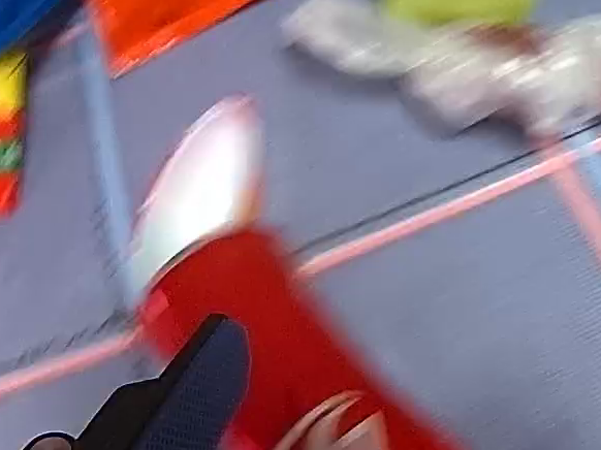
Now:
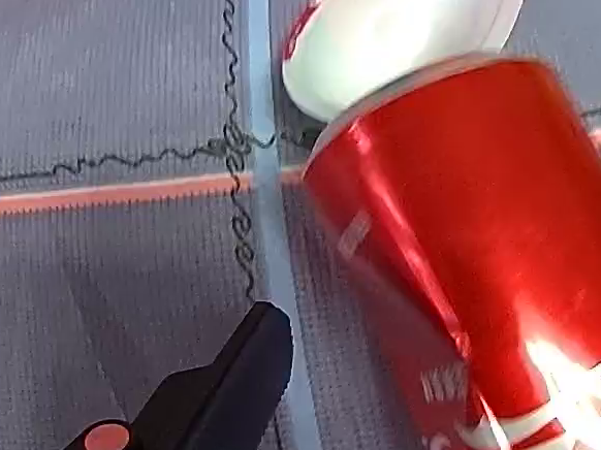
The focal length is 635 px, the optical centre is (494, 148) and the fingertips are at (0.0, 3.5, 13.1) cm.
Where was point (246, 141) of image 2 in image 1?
[129, 312]
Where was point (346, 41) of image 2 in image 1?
[174, 227]
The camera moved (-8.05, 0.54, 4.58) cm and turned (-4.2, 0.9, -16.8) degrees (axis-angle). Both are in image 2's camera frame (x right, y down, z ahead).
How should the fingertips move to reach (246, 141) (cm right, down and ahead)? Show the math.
In image 1: (129, 312)
Lens distortion: too large to triangulate
Estimated depth ≈ 14.9 cm
Right of the camera ≈ -6.2 cm
Down from the camera ≈ -0.2 cm
Offset = (right, down, depth) - fingertips = (-6.2, -0.2, 14.9) - (0.0, 3.5, 13.1) = (-6.2, -3.7, 1.8) cm
Would the fingertips close on that exact spot? no
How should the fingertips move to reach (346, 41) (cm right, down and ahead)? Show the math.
In image 1: (174, 227)
Lens distortion: too large to triangulate
Estimated depth ≈ 14.7 cm
Right of the camera = (x - centre x) × depth / focal length = (346 - 494) × 14.7 / 635 = -3.4 cm
Down from the camera = (y - centre y) × depth / focal length = (41 - 148) × 14.7 / 635 = -2.5 cm
Offset = (right, down, depth) - fingertips = (-3.4, -2.5, 14.7) - (0.0, 3.5, 13.1) = (-3.4, -6.0, 1.6) cm
Would the fingertips close on that exact spot? no
